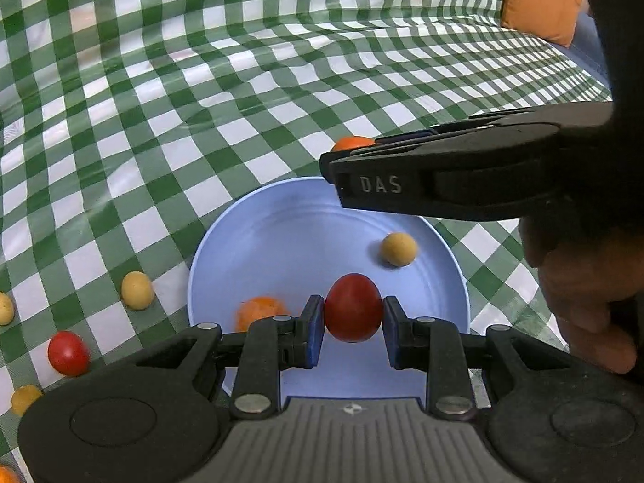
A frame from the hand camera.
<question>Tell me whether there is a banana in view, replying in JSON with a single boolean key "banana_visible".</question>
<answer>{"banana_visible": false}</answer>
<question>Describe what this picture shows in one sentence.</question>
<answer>A black gripper holds a small red tomato-like object over a light blue plate, with more small round red, orange and yellowish objects around and a hand at the right.</answer>
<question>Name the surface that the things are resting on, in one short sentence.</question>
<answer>They are on a checked cloth.</answer>
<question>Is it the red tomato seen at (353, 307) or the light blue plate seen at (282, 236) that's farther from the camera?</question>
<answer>the light blue plate</answer>
